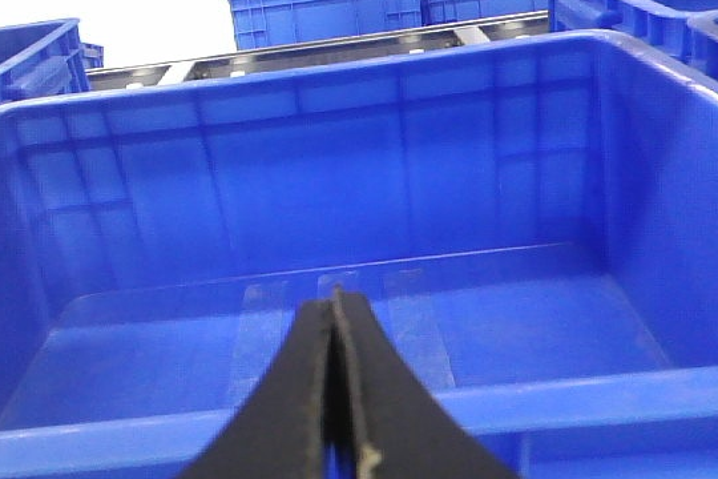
**Question:** does the gripper's pointing line pass within 2 cm of the empty blue crate at (299, 103)
**Answer:** No

**Question:** Give the along-axis distance from the fingertip plane to the empty blue crate at (299, 103). Use centimetres. Roughly is fine. Just the number.
**Answer:** 34

